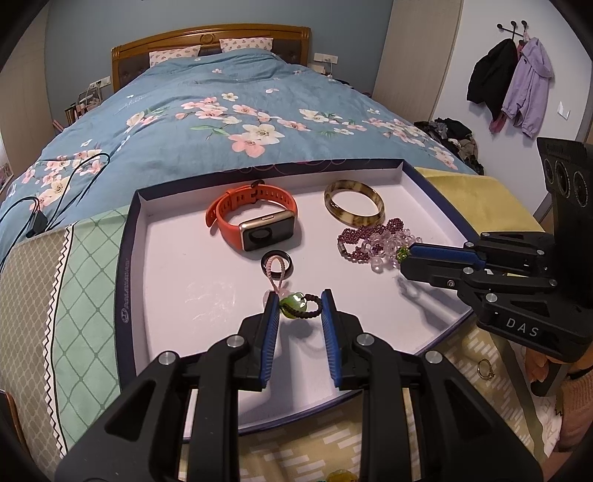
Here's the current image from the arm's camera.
From the camera's view, compared with the white tray near <192, 290>, is the green stone charm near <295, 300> right or left? Format: JSON -> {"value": "right"}
Does the watch measure narrower than 3 cm? Format: JSON -> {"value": false}
Imagine sliding the watch near <268, 230> to where the white tray near <192, 290> is: how far left/right, up/down and forward/back does it go, by the camera's axes? Give it in cm. Count right and up and forward as positive. Format: JSON -> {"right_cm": -5.1, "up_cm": -4.1, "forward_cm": -2.1}
